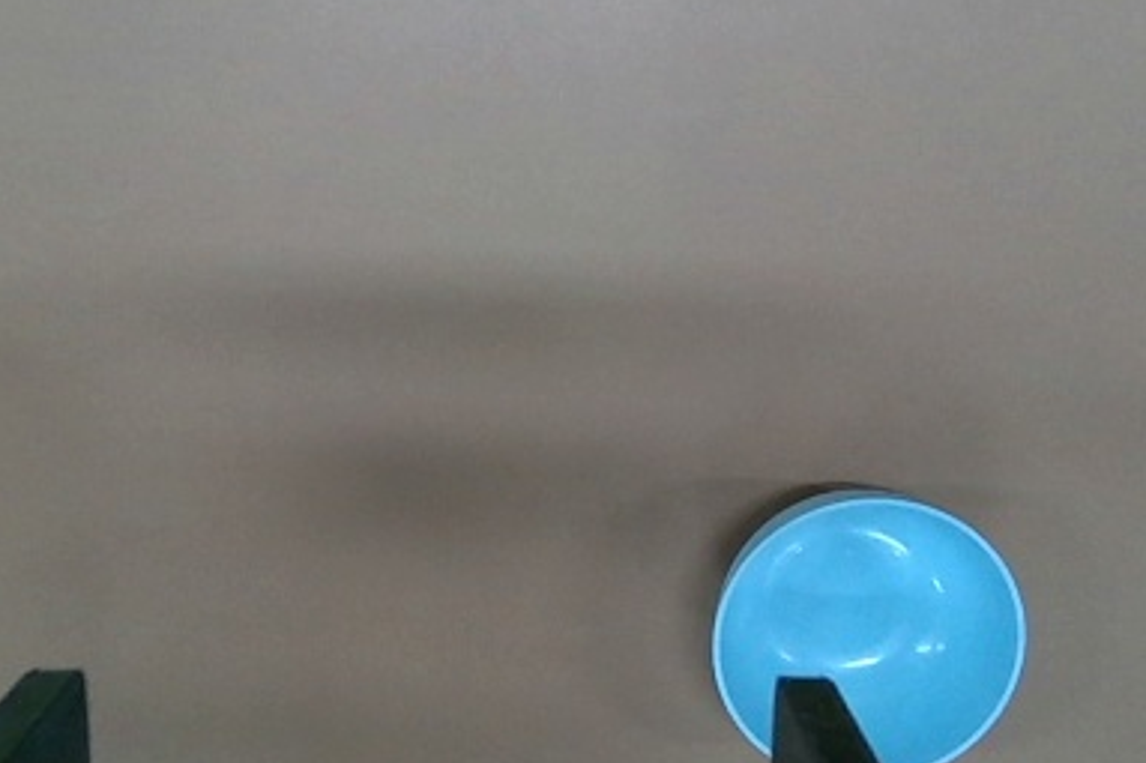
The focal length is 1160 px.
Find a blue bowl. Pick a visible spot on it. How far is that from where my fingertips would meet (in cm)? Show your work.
Where the fingertips would meet: at (436, 702), depth ≈ 16.4 cm
Blue bowl: at (875, 593), depth ≈ 54.1 cm
Ahead = object depth − fingertip depth = 54.1 − 16.4 = 37.7 cm
Right of the fingertips ≈ 18.2 cm
Down from the fingertips ≈ 9.2 cm
Total distance = √(ahead² + right² + down²) = √(37.7² + 18.2² + 9.2²) = 42.9 cm
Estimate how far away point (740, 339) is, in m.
0.53
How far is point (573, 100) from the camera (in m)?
0.51
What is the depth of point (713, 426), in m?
0.54
